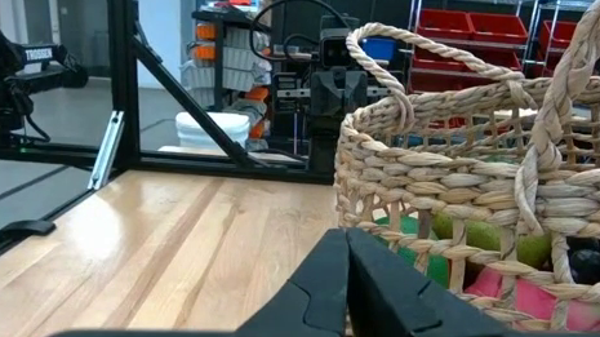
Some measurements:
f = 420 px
Judging by eye, the spot at x=359, y=138 is 26.1 cm from the camera.
From the lens, the spot at x=311, y=123 is about 72.5 cm away.
Of the spot at x=262, y=177 and the spot at x=385, y=124, nearest the camera position is the spot at x=385, y=124.
The range from the camera to the spot at x=585, y=216 is 17.3 cm.
Seen from the camera, the spot at x=257, y=106 lies further off than the spot at x=312, y=264 by about 305.4 cm.
The straight-line distance between the spot at x=262, y=177 and the spot at x=359, y=138 is 50.7 cm.
As the crow flies, the spot at x=257, y=106 to the spot at x=311, y=123 is 246.4 cm.
